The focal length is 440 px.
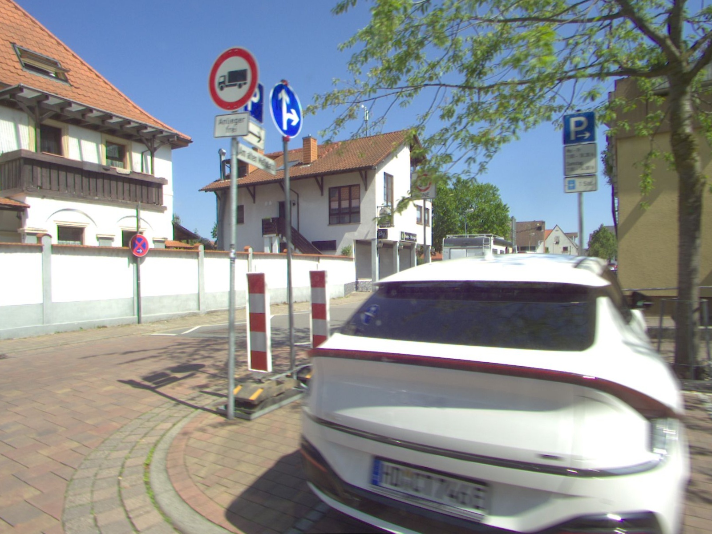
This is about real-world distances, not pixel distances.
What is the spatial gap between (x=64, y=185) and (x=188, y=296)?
188 inches

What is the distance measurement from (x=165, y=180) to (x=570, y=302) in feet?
52.9

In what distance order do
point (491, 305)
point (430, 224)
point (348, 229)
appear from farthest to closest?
point (430, 224) → point (348, 229) → point (491, 305)

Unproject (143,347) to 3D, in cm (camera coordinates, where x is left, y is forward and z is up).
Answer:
(419, 852, -153)

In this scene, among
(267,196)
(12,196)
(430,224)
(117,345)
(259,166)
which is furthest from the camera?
(430,224)

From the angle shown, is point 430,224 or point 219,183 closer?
point 219,183

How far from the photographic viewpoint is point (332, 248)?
26800 millimetres

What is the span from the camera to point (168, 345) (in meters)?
8.60

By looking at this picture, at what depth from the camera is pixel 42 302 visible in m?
10.0

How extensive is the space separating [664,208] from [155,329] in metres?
12.8

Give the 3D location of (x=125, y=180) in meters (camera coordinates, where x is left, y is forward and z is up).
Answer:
(7.78, 14.68, 2.80)

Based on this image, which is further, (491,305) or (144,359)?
(144,359)

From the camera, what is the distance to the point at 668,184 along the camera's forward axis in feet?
34.4

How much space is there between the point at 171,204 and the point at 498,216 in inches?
1699

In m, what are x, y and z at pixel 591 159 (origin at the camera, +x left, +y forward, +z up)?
(-3.25, 6.12, 1.42)

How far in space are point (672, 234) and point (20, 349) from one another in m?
14.4

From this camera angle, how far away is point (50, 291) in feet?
33.3

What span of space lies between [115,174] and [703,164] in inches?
593

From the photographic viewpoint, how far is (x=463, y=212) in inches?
2229

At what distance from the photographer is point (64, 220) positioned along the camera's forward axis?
13.0m

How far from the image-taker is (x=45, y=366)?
6.85 meters

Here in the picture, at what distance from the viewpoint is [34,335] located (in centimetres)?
981

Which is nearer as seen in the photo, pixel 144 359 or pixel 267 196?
pixel 144 359
